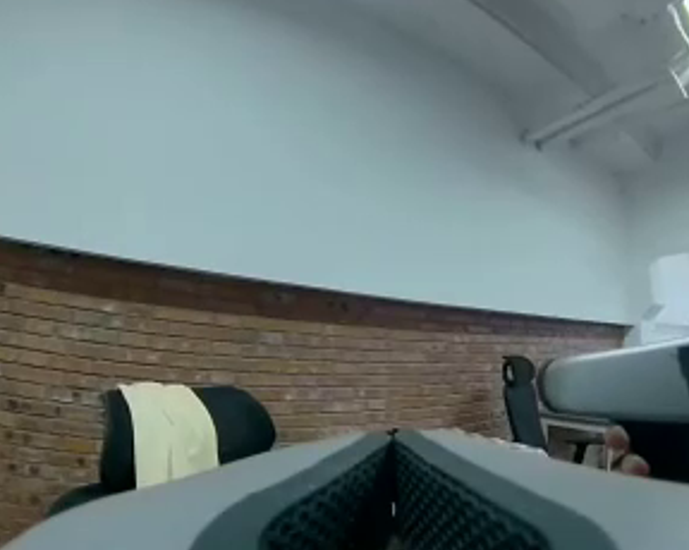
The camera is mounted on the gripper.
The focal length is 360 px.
Question: Given 0.25 metres, is the draped chair at x=173, y=431 nearer the camera than that?
Answer: Nope

Question: Point x=424, y=247 is it farther from camera than point x=194, y=436?
Answer: Yep

Question: Measure point x=352, y=25 to the draped chair at x=173, y=431, straight line.
Answer: 2.03 metres

Question: Along the viewing direction, how far away is point x=644, y=178?
Answer: 2.85 metres

Question: Looking at this photo, what's the depth of point x=541, y=316?
Answer: 2.15 metres

Question: Guess how far point x=486, y=144 is from the lens.
Answer: 2.10 metres

Question: Point x=486, y=144 from point x=372, y=335, distance?
Answer: 1.42 metres

